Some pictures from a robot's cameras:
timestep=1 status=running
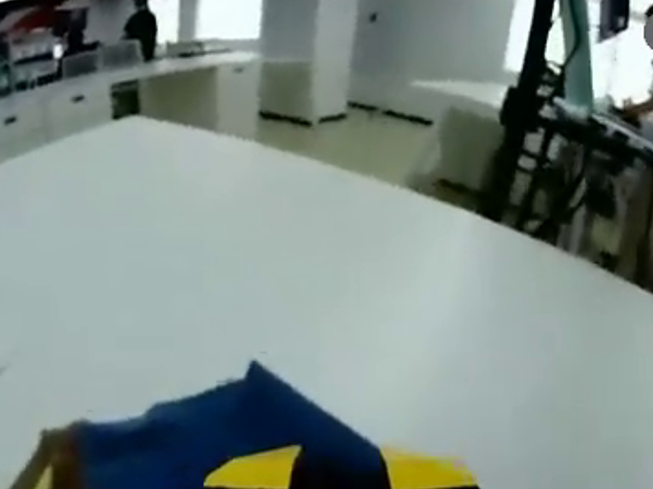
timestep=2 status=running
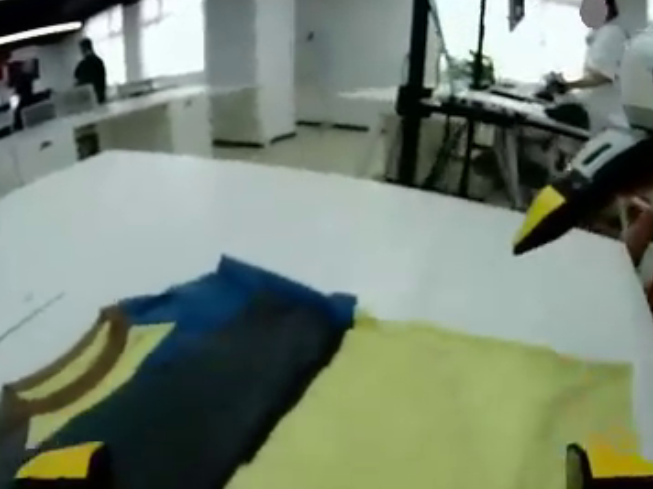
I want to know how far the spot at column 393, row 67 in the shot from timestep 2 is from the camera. 4.40 m
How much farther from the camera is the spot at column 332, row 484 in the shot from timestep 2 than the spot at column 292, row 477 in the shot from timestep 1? 0.09 m
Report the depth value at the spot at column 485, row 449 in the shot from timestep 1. 0.18 m
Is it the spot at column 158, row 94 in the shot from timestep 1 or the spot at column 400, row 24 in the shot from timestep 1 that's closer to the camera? The spot at column 158, row 94 in the shot from timestep 1
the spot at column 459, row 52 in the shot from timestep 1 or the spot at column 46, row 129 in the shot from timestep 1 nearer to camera The spot at column 46, row 129 in the shot from timestep 1
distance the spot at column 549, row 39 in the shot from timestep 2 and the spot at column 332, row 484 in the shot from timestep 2 4.70 m
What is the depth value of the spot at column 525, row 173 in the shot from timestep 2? 1.96 m
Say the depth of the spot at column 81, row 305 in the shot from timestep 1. 0.25 m
